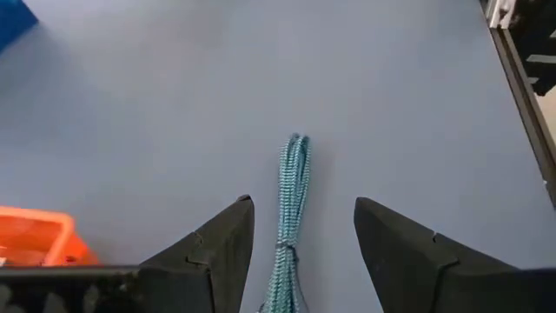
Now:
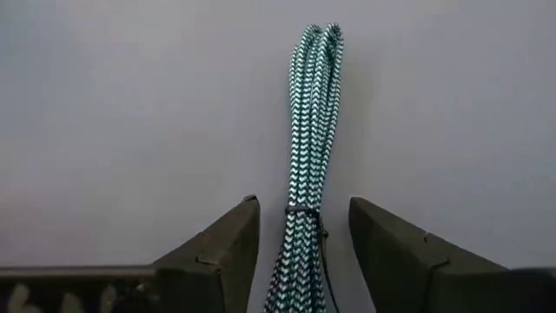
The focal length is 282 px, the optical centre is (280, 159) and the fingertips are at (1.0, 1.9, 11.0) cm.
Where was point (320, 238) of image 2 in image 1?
[295, 263]
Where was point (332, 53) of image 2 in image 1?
[305, 149]
